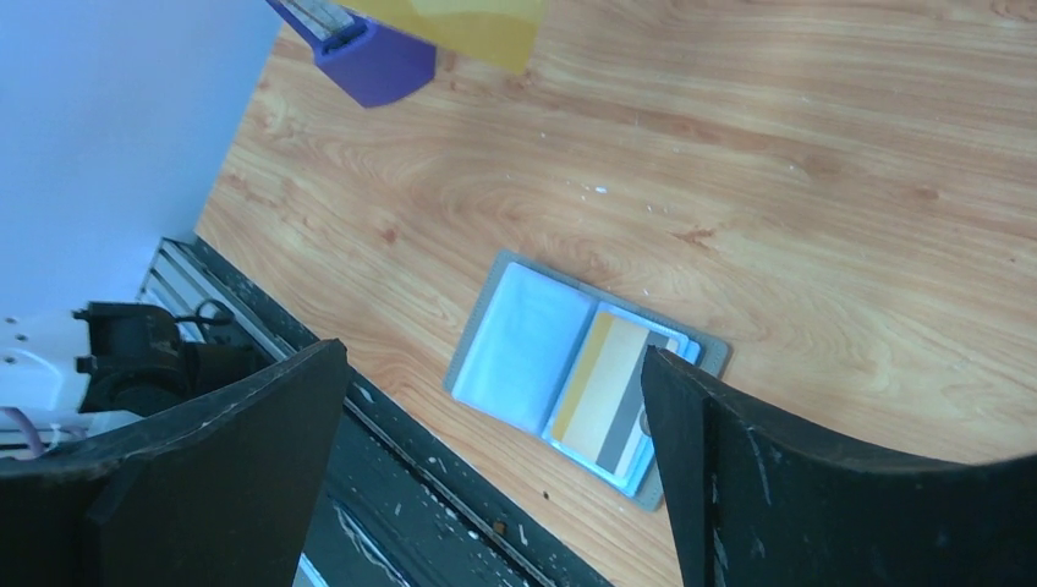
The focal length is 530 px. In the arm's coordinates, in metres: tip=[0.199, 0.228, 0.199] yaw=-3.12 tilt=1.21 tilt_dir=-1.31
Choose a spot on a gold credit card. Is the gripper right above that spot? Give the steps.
Gold credit card: pixel (484, 29)
Where the gripper would land: (681, 393)
Error right in the image ≈ 0.007 m (measured in the arm's xy plane; from this camera angle, the point appears left of the landing spot)
Error up in the image ≈ 0.095 m
Image right, in the arm's axes = (cos(yaw), sin(yaw)) = (cos(-3.12), sin(-3.12)) = (-1.000, -0.022)
Image up, in the arm's axes = (-sin(yaw), cos(yaw)) = (0.022, -1.000)
Move = error right * image right + error up * image up = 0.007 * (-1.000, -0.022) + 0.095 * (0.022, -1.000) = (-0.005, -0.095) m
Goal = tip + move = (0.199, 0.228) + (-0.005, -0.095) = (0.194, 0.133) m
Distance to move = sqrt((-0.005)^2 + (-0.095)^2) = 0.095 m
Lined up (within 0.02 m)? 0.095 >= 0.02, so no
